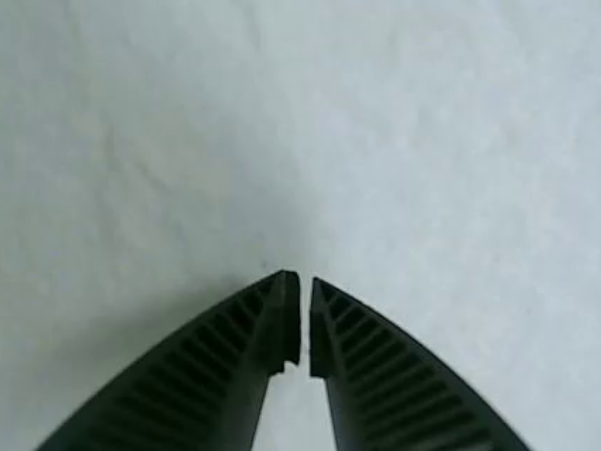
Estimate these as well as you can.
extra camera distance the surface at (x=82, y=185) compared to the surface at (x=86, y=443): 4.1 centimetres
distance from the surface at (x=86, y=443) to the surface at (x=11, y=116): 6.9 centimetres
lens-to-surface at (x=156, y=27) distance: 12.9 centimetres
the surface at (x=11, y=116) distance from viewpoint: 12.7 centimetres
